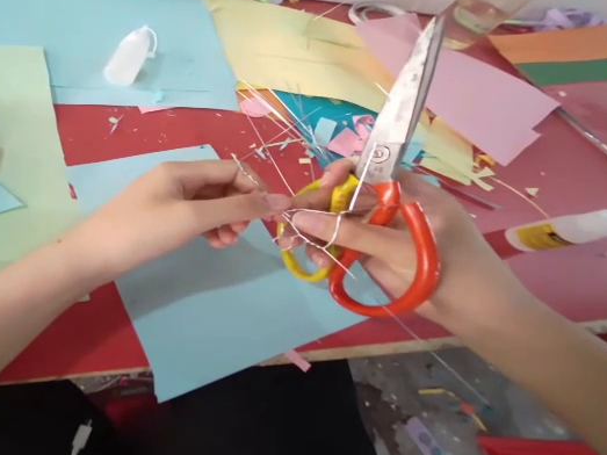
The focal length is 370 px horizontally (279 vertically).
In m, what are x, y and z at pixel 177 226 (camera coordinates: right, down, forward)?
(-0.059, 0.001, 0.176)

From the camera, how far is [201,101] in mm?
331

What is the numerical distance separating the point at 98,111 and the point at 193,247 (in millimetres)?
177

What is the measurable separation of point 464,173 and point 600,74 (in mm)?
478

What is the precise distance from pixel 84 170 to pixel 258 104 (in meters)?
0.197

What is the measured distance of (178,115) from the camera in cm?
31.2

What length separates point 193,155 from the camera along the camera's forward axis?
302 millimetres

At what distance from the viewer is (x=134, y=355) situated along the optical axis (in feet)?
0.730

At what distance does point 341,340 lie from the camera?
0.296 meters

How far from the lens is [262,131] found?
1.148 ft

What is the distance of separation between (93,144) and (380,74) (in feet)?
1.141

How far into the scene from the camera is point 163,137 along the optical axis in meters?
0.294

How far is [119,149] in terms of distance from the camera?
270mm

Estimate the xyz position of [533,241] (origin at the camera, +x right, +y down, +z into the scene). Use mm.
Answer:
(178, 9, 415)

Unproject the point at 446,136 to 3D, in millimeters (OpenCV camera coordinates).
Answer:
(143, -134, 470)

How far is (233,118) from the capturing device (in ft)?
1.121
